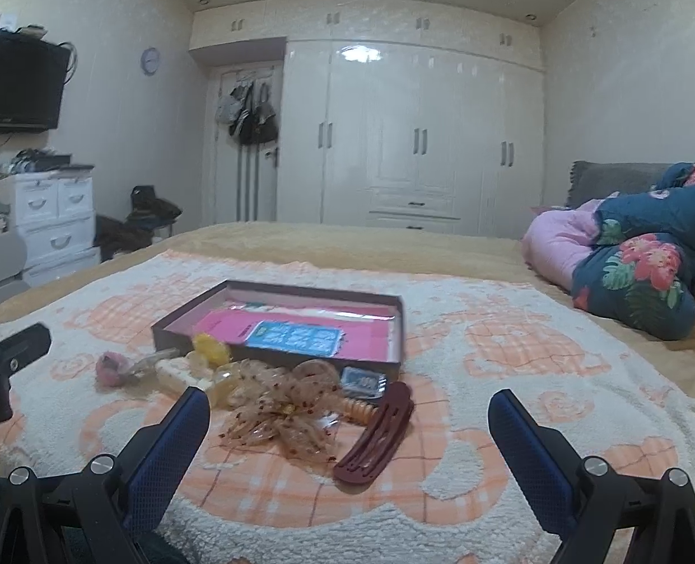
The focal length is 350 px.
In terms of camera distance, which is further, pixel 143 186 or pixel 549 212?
pixel 143 186

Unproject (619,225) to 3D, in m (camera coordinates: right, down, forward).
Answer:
(0.668, -0.148, 0.644)

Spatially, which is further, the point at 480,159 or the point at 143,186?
the point at 480,159

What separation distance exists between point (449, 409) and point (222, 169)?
3611 millimetres

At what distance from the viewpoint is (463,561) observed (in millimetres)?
152

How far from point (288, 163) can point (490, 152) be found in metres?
1.764

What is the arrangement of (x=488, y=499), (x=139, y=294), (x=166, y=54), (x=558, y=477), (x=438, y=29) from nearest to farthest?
(x=558, y=477), (x=488, y=499), (x=139, y=294), (x=166, y=54), (x=438, y=29)

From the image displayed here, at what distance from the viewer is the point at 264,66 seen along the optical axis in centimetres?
301.4

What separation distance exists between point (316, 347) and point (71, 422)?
0.310m

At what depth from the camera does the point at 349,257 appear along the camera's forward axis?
1032 mm

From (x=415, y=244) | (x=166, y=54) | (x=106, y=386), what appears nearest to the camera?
(x=106, y=386)

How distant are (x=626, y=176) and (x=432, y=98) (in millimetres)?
1769

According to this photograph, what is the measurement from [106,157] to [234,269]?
1.932 meters

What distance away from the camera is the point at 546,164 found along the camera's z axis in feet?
8.571

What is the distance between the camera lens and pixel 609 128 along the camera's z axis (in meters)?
1.658

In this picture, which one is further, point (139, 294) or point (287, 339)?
point (139, 294)

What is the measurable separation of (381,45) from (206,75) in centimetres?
187.0

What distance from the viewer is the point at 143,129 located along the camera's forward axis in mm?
2186

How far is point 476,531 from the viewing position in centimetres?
17.2

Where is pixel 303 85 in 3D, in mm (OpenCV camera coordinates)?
(-382, -1706, 2620)

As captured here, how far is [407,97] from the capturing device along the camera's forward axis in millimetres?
2605

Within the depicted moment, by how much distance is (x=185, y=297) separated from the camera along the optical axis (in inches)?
23.04

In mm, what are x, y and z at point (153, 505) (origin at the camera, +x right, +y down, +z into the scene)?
(-48, 54, 61)
